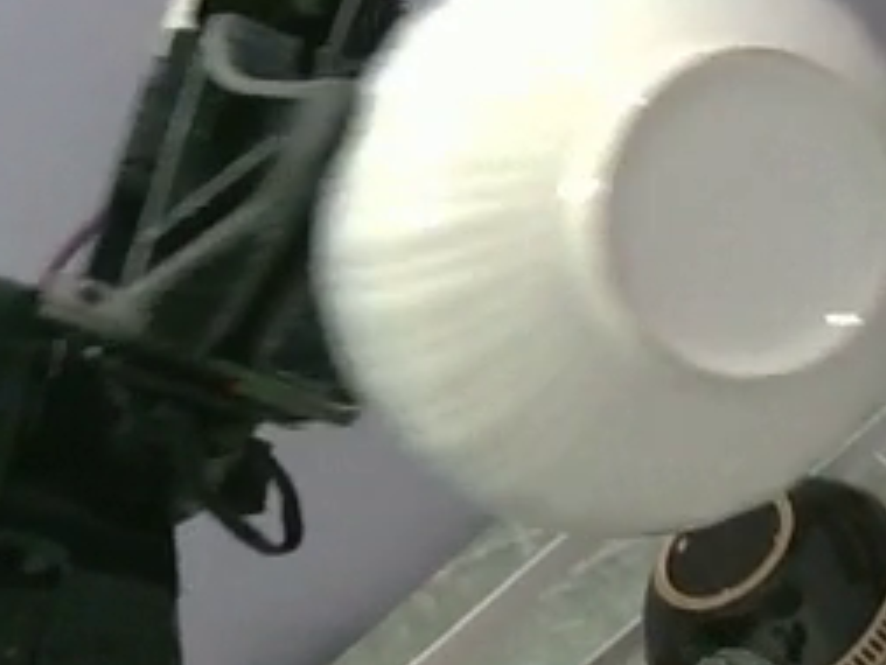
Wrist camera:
- Would the centre of the photo get closer to the white bowl seen at (628, 267) if the white bowl seen at (628, 267) were nudged slightly rightward?
- no
- To move the white bowl seen at (628, 267) to the centre of the picture, should it be slid left or right?
- left
